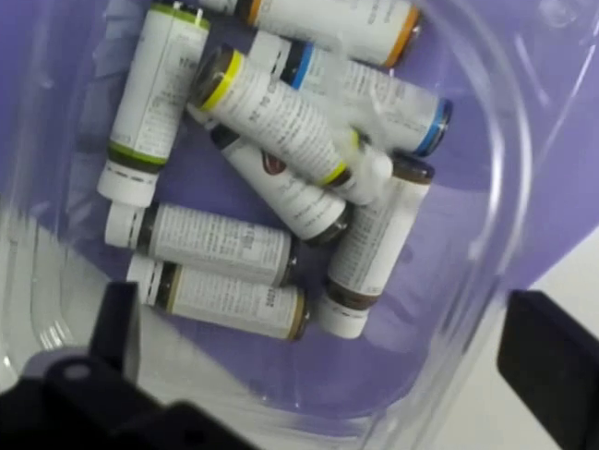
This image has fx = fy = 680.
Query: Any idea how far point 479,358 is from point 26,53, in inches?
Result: About 9.7 in.
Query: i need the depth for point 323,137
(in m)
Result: 0.249 m, roughly.
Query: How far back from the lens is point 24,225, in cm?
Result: 29.4 cm, roughly.
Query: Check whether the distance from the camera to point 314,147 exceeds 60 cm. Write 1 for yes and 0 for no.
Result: 0
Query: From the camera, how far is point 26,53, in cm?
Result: Point 26,53 sits about 26.7 cm away.
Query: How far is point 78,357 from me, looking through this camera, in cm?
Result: Its depth is about 11.4 cm.
